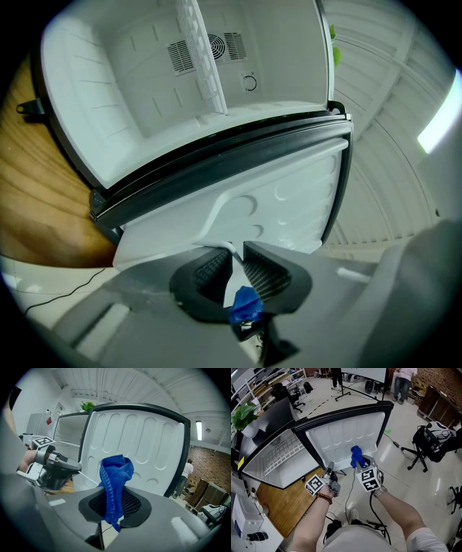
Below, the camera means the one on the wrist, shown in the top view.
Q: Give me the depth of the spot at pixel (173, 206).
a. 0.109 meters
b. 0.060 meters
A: a
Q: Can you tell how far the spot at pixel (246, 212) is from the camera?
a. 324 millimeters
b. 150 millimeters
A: b
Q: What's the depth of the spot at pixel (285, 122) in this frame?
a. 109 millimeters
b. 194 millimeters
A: a
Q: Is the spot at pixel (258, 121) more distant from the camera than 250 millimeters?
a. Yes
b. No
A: b
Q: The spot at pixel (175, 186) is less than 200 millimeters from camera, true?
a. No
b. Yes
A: b
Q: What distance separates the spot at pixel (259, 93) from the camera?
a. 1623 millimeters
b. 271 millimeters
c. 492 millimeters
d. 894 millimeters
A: b
